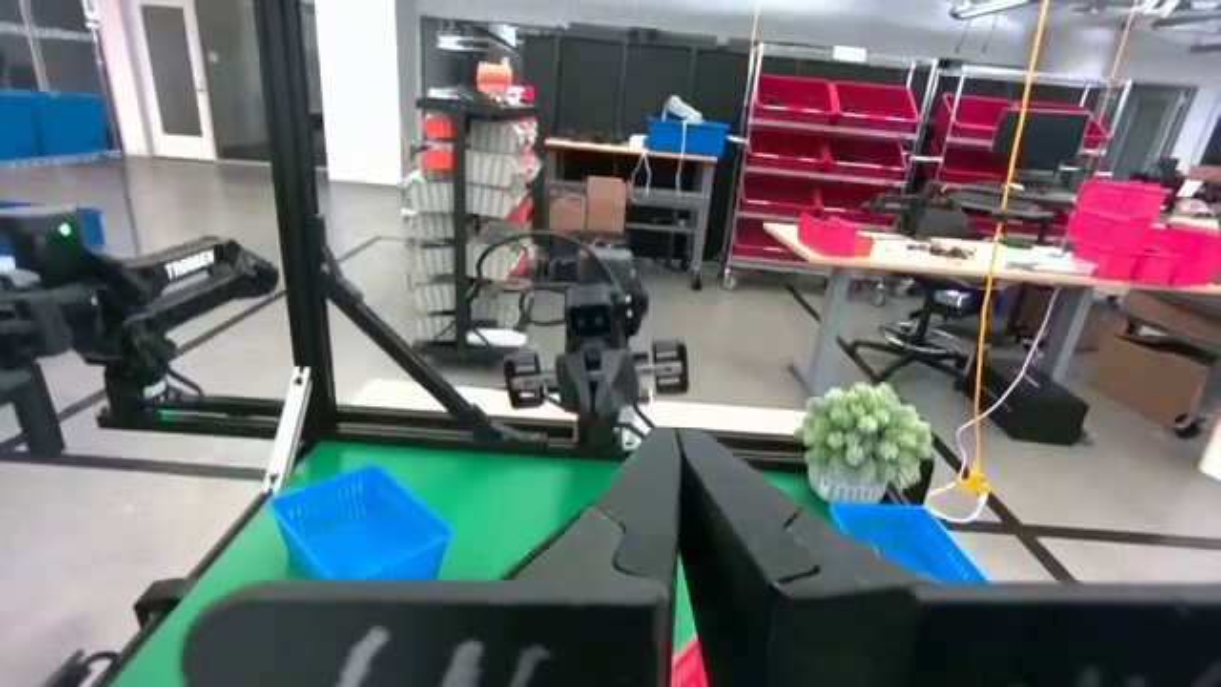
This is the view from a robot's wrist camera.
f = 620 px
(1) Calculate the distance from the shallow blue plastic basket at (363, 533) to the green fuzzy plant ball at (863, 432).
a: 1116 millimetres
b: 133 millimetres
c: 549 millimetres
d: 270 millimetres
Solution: c
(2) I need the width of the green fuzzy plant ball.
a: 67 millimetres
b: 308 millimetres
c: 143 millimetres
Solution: c
